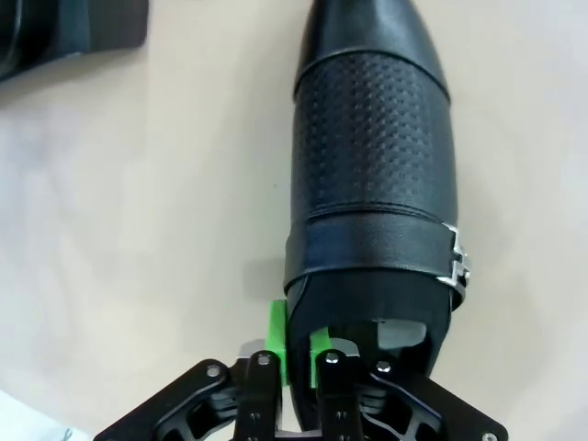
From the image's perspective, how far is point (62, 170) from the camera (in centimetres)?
22.1

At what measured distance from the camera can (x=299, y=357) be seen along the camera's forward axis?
0.383 ft

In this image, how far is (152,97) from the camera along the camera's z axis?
0.20 m

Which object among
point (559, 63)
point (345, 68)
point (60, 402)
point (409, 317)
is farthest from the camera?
point (60, 402)

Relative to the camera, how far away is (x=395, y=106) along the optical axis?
122mm

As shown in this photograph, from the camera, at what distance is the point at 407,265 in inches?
4.20

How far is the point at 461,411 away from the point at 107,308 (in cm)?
26.7

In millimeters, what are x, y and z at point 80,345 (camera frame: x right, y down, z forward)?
(-208, 116, 264)

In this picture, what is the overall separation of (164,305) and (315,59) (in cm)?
19.9

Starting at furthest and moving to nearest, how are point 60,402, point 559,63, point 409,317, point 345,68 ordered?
point 60,402 → point 559,63 → point 345,68 → point 409,317

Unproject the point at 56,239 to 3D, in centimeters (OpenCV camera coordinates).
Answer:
(-20.6, 1.1, 23.7)

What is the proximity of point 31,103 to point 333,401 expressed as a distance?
1.025ft

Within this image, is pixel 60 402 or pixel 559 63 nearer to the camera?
pixel 559 63

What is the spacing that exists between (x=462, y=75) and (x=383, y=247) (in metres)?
0.14

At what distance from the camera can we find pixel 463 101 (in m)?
0.18

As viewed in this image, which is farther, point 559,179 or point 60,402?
point 60,402

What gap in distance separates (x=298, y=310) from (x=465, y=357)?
0.582 ft

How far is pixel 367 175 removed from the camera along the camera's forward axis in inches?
4.64

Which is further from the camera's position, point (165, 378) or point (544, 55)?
point (165, 378)

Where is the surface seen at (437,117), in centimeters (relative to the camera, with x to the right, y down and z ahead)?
(6.1, -4.6, 12.8)

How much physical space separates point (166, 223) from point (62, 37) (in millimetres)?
142

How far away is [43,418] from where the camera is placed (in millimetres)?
321

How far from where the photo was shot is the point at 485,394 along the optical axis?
0.734ft
